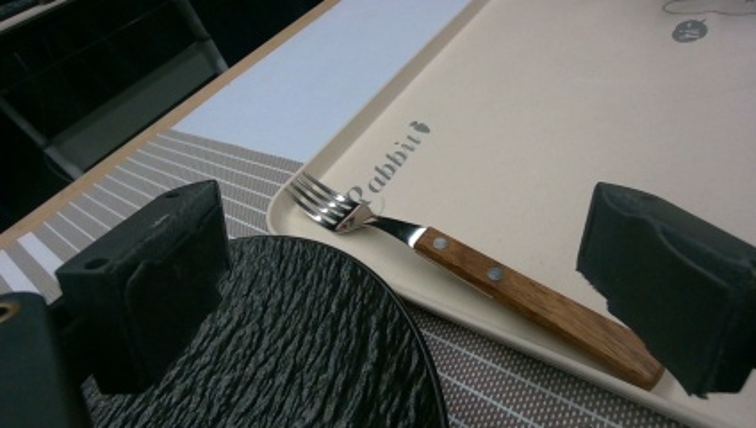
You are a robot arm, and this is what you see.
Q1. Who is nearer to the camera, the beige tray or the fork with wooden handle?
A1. The fork with wooden handle.

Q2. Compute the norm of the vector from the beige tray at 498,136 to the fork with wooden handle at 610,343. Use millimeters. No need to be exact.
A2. 141mm.

